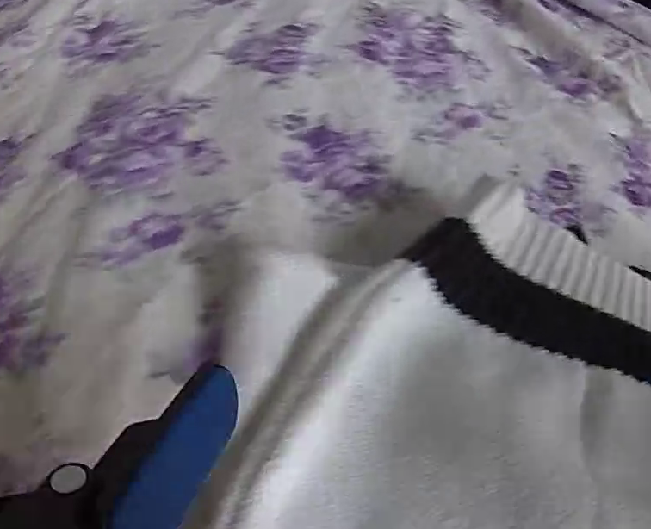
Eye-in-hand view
Pixel (238, 225) is how far from the camera, in centimetres? -> About 20.1 cm
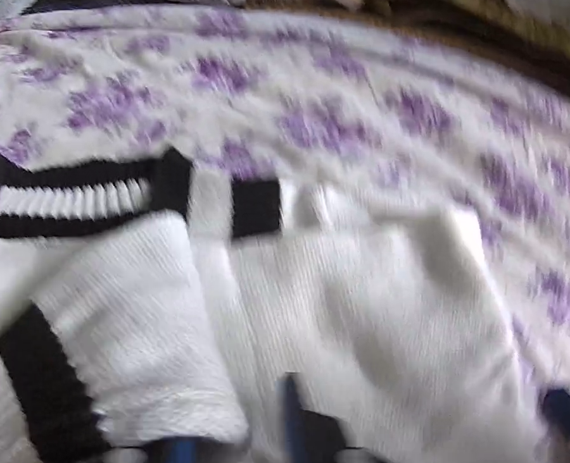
Pixel (316, 274) is how far from the camera, in centimetres? -> About 17.5 cm
